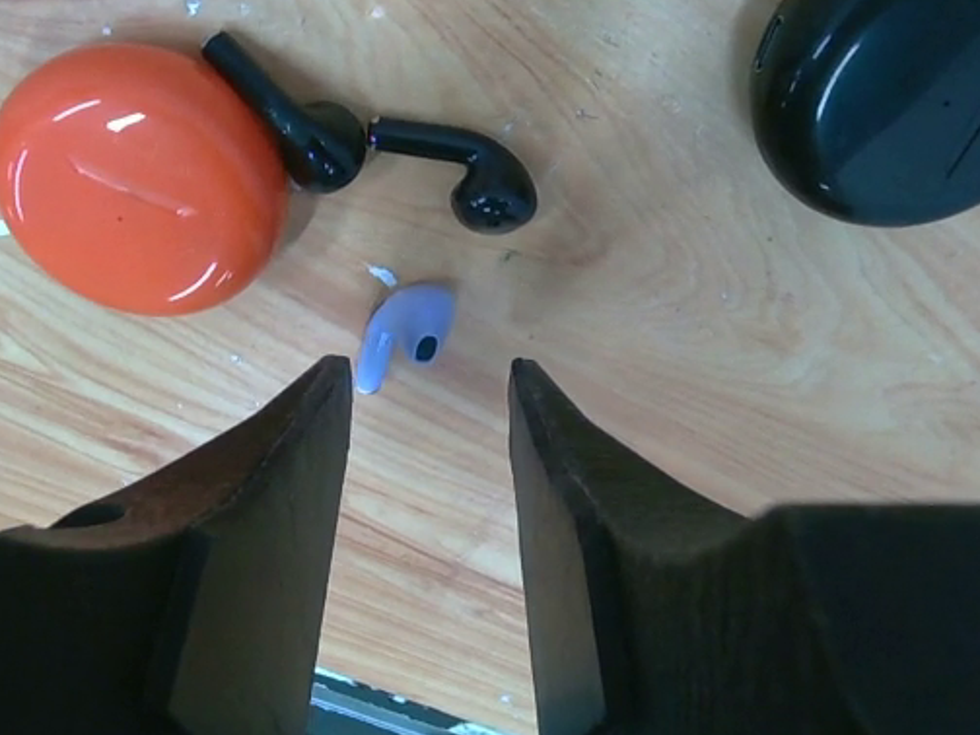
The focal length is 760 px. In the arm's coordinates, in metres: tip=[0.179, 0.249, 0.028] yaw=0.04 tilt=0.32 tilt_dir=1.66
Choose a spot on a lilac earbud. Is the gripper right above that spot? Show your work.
Lilac earbud: pixel (413, 319)
Spot straight below the gripper: (431, 345)
Gap right in the image ≈ -0.004 m
Gap up in the image ≈ 0.006 m
Image right, in the arm's axes = (cos(yaw), sin(yaw)) = (cos(0.04), sin(0.04)) = (0.999, 0.040)
Image up, in the arm's axes = (-sin(yaw), cos(yaw)) = (-0.040, 0.999)
Move = gap right × image right + gap up × image up = -0.004 × (0.999, 0.040) + 0.006 × (-0.040, 0.999) = (-0.004, 0.006) m
Goal = tip + move = (0.179, 0.249) + (-0.004, 0.006) = (0.175, 0.255) m
Length of the move = √((-0.004)² + 0.006²) = 0.007 m
Lined up (within 0.02 m)? 0.007 < 0.02, so yes
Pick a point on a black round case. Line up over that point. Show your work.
Black round case: pixel (922, 63)
Spot straight below the gripper: (431, 345)
Gap right in the image ≈ 0.074 m
Gap up in the image ≈ 0.064 m
Image right, in the arm's axes = (cos(yaw), sin(yaw)) = (cos(0.04), sin(0.04)) = (0.999, 0.040)
Image up, in the arm's axes = (-sin(yaw), cos(yaw)) = (-0.040, 0.999)
Move = gap right × image right + gap up × image up = 0.074 × (0.999, 0.040) + 0.064 × (-0.040, 0.999) = (0.071, 0.067) m
Goal = tip + move = (0.179, 0.249) + (0.071, 0.067) = (0.250, 0.316) m
Length of the move = √(0.071² + 0.067²) = 0.098 m
Lined up before moving (within 0.02 m)? 0.098 ≥ 0.02, so no
